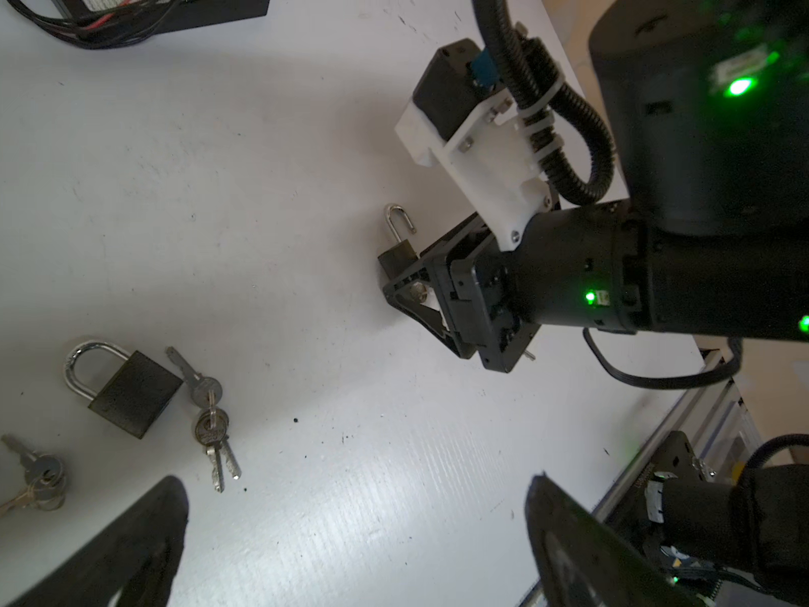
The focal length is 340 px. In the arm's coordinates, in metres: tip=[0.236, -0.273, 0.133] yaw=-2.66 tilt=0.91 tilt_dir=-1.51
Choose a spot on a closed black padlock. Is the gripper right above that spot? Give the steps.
Closed black padlock: at (125, 386)
Spot straight below the gripper: (258, 464)
Error right in the picture ≈ -0.070 m
Error up in the picture ≈ 0.037 m
Picture right, in the arm's axes = (cos(yaw), sin(yaw)) = (cos(-2.66), sin(-2.66)) = (-0.886, -0.463)
Picture up, in the arm's axes = (-sin(yaw), cos(yaw)) = (0.463, -0.886)
Move = error right × picture right + error up × picture up = -0.070 × (-0.886, -0.463) + 0.037 × (0.463, -0.886) = (0.079, 0.000) m
Goal = tip + move = (0.236, -0.273) + (0.079, 0.000) = (0.315, -0.273) m
Length of the move = √(0.079² + 0.000²) = 0.079 m
Lined up (within 0.02 m)? 0.079 ≥ 0.02, so no
